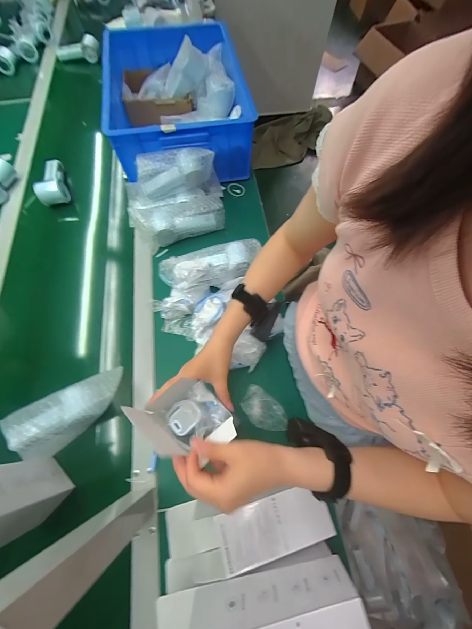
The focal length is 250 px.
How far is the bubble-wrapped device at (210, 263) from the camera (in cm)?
55.8
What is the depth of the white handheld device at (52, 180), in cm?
66.7
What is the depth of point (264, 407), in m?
0.445
